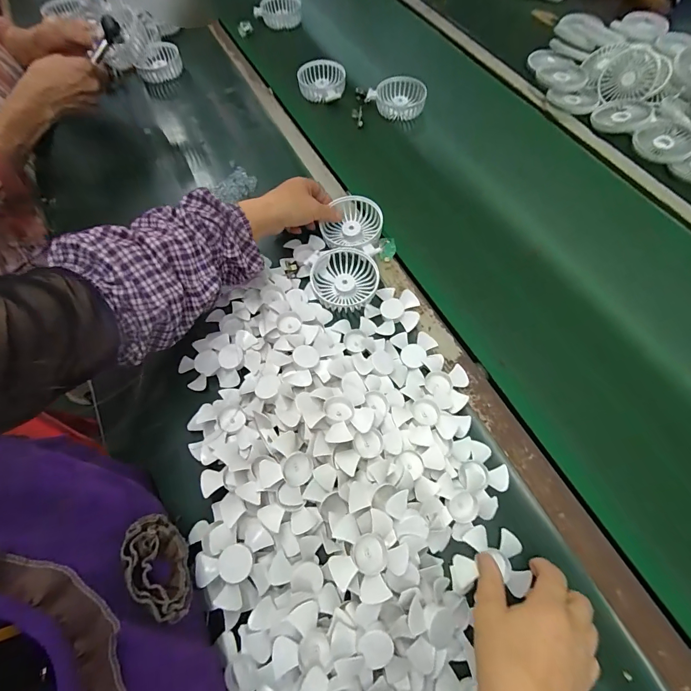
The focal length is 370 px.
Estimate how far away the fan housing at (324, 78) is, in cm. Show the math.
Endpoints: (297, 80), (346, 80)
Physical span ≈ 9.4 cm
Span in pixels = 346 - 297 = 49 px
Distance from the camera = focal length × physical span / span in pixels = 370 × 9.4 / 49 = 71.0 cm
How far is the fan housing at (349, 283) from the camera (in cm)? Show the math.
Endpoints: (309, 279), (380, 279)
Physical span ≈ 9.3 cm
Span in pixels = 380 - 309 = 71 px
Distance from the camera = focal length × physical span / span in pixels = 370 × 9.3 / 71 = 48.5 cm
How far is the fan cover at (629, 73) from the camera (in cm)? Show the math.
Endpoints: (597, 80), (660, 80)
Physical span ≈ 11.0 cm
Span in pixels = 660 - 597 = 63 px
Distance from the camera = focal length × physical span / span in pixels = 370 × 11.0 / 63 = 64.6 cm
